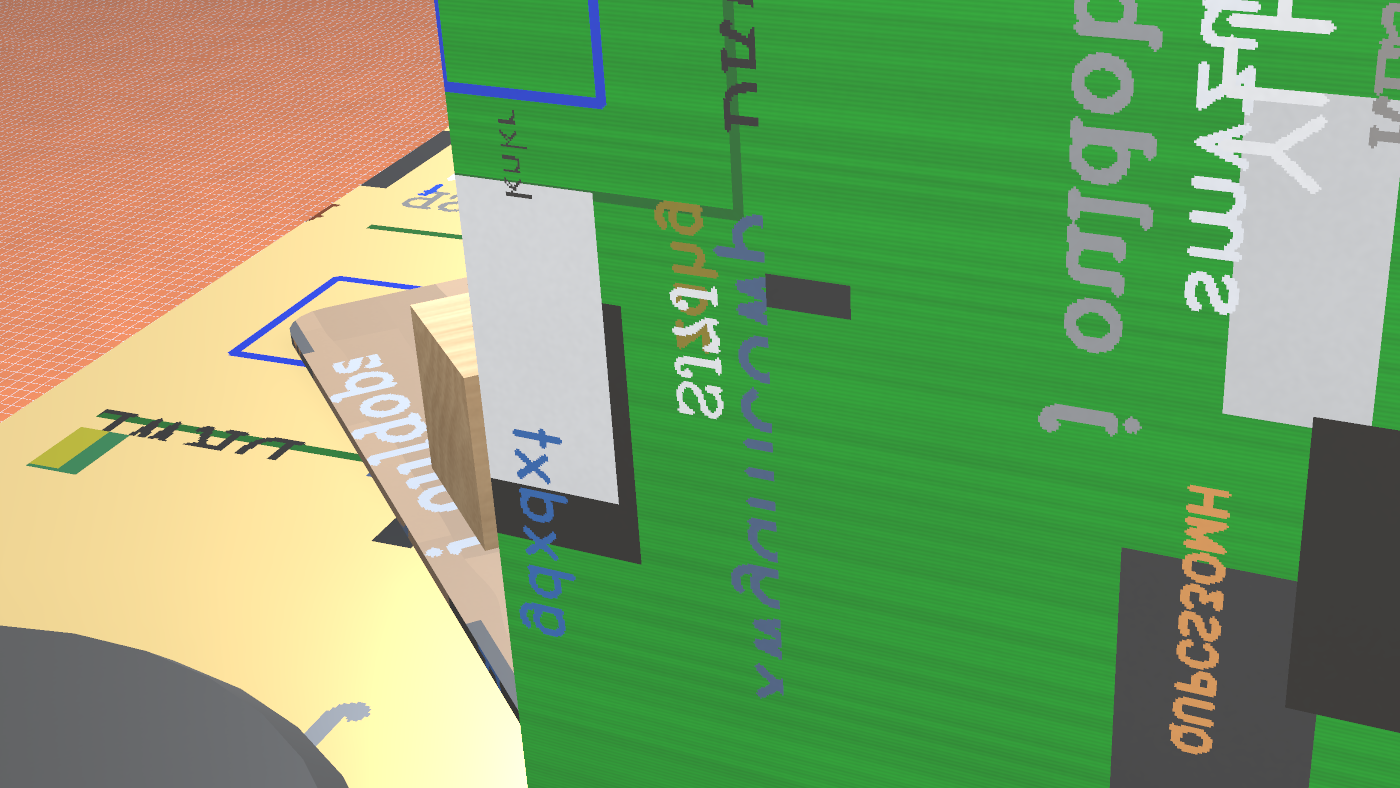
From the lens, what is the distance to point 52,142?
246.3cm

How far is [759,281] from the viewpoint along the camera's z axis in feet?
0.563

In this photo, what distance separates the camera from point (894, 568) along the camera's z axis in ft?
0.586

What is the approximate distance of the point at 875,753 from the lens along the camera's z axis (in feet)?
0.621

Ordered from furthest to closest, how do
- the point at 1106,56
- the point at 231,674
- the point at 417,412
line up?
the point at 417,412 > the point at 231,674 > the point at 1106,56

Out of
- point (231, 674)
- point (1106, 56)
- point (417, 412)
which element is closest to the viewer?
point (1106, 56)

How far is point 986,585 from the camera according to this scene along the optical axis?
17.5 cm

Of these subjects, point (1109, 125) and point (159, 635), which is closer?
point (1109, 125)

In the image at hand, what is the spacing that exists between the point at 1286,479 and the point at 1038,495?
0.070ft

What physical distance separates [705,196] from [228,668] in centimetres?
18.2

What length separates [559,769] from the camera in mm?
211

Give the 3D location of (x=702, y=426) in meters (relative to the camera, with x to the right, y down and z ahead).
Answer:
(0.000, 0.003, 0.182)

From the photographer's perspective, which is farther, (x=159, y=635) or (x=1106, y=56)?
(x=159, y=635)

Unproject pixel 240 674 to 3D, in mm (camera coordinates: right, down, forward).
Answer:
(-75, 46, 321)

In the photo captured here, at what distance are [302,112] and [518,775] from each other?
2311 millimetres

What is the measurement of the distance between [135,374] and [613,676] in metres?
0.253

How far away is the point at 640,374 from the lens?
0.598ft

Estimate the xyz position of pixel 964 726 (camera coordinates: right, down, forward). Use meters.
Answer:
(0.025, 0.031, 0.183)

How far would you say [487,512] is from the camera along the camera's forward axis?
34.3cm

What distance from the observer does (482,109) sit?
17.7cm

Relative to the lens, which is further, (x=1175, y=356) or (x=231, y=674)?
(x=231, y=674)

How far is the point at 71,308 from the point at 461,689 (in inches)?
70.37
